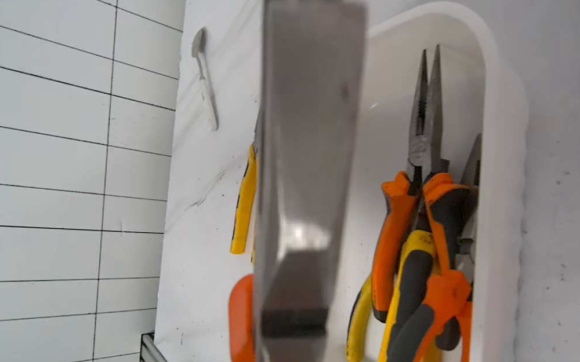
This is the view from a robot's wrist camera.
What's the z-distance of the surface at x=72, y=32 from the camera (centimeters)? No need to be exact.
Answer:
68 cm
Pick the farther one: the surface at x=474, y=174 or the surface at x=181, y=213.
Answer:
the surface at x=181, y=213
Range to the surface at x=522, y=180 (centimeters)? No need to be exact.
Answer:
22 cm
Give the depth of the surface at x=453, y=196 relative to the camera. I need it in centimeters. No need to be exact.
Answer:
22 cm
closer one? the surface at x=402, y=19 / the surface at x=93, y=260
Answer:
the surface at x=402, y=19
